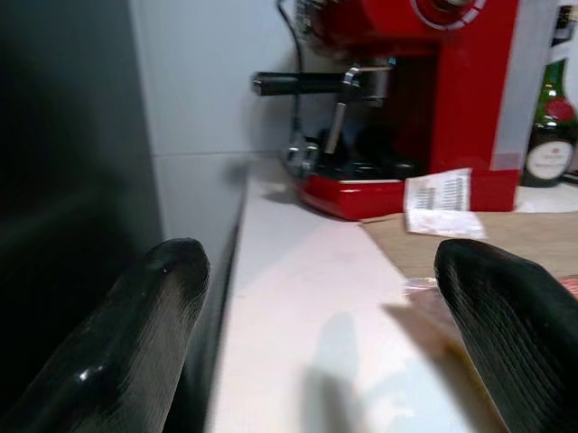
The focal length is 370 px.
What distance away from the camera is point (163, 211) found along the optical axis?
634mm

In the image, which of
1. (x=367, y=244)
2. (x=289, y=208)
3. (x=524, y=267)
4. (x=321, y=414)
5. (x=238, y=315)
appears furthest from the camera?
(x=289, y=208)

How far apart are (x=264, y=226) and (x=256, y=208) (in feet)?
0.205

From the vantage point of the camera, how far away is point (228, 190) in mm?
635

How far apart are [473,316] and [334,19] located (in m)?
0.366

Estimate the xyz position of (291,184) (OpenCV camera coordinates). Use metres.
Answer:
(-0.002, -0.044, 0.539)

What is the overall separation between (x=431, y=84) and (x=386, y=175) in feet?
0.351

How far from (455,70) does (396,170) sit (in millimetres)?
116

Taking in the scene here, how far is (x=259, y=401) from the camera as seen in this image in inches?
6.34

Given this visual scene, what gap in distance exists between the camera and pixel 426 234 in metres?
0.355

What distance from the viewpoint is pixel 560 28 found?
482mm

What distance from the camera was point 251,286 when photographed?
0.861ft

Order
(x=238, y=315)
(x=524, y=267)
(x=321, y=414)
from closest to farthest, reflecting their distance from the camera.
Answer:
1. (x=524, y=267)
2. (x=321, y=414)
3. (x=238, y=315)

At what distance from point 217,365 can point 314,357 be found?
0.050 m

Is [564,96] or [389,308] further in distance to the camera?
[564,96]

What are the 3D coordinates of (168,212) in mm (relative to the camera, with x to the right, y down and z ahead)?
(-215, -4, 632)

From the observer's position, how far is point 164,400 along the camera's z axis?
0.072 m

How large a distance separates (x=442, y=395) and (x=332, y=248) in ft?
0.574

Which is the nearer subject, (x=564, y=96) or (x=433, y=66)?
(x=433, y=66)

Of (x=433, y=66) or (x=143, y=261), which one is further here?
(x=433, y=66)

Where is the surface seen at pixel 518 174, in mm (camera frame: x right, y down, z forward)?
(251, -45, 406)

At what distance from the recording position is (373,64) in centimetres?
39.9

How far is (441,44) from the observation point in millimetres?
362
